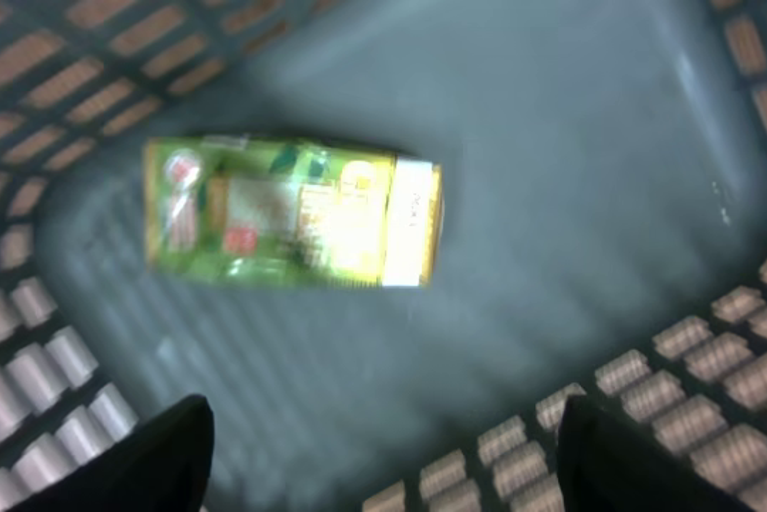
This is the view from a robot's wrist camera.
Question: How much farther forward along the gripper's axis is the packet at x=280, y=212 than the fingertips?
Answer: 13.2 cm

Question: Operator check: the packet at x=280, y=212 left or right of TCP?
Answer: left

